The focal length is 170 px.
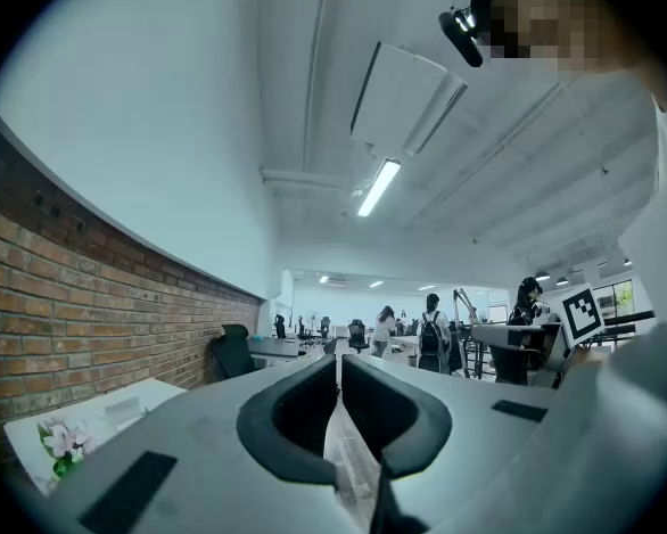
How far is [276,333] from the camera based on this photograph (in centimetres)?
323.4

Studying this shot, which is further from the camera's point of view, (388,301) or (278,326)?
(388,301)

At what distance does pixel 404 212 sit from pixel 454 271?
2.04 metres

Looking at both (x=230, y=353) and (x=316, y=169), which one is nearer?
(x=230, y=353)

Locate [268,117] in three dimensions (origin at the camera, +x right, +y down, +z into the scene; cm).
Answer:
(-69.6, -159.8, 144.4)

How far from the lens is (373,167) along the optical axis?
1741 mm

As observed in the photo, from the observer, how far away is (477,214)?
3176mm

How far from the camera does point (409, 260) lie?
12.341 feet

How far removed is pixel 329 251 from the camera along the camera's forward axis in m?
3.56

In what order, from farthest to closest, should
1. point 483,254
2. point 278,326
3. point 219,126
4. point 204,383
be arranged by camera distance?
point 483,254
point 278,326
point 204,383
point 219,126

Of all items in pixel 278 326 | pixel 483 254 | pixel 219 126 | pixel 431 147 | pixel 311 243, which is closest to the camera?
pixel 219 126

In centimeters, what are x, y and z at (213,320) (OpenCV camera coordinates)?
(-108.8, 48.0, 133.4)

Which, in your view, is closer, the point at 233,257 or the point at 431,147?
the point at 233,257

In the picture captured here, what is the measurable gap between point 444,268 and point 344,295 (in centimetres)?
279.8

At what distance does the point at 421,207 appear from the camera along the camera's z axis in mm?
3256

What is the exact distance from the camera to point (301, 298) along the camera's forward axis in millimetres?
4840

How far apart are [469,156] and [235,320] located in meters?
3.92

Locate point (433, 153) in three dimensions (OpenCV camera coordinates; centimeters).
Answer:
(142.4, -164.8, 201.8)

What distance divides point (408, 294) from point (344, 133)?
4.84 m

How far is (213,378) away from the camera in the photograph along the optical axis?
123.5cm

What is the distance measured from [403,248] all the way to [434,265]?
2.947ft

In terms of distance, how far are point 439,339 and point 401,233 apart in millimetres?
2658

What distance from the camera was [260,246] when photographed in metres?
2.29
